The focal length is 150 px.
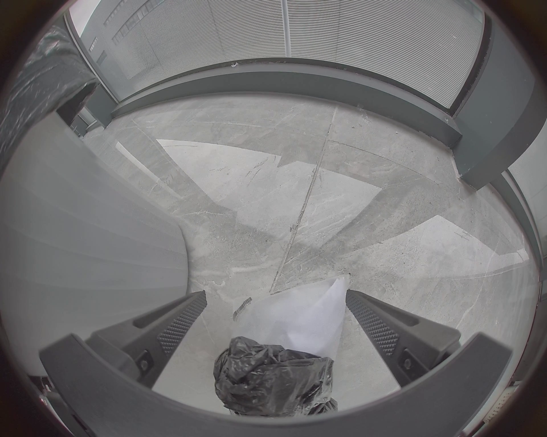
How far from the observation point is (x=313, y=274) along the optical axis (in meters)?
0.147

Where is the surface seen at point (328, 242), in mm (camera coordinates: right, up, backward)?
(61, -26, -157)

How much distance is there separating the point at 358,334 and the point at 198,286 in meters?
0.185

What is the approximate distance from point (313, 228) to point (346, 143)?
152 millimetres

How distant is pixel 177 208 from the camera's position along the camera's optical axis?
0.198 meters

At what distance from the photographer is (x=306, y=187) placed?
184mm

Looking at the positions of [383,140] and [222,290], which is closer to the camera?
[222,290]

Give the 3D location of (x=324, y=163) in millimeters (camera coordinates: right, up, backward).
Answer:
(72, 78, -194)

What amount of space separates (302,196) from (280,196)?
0.091 feet

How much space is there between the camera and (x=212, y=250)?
0.170 meters

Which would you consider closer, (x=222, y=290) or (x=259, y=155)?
(x=222, y=290)

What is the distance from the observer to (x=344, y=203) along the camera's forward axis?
6.68 inches

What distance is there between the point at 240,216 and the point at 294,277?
9.6 centimetres

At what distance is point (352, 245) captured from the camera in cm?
15.1

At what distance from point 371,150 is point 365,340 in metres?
0.253

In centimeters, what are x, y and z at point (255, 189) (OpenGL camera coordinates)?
(-2.3, 3.9, -19.2)

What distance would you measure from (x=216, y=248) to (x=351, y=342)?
0.184 metres

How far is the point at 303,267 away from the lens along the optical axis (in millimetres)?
151

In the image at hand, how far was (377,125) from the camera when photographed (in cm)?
21.3

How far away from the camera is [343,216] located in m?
0.165

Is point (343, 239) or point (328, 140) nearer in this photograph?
point (343, 239)
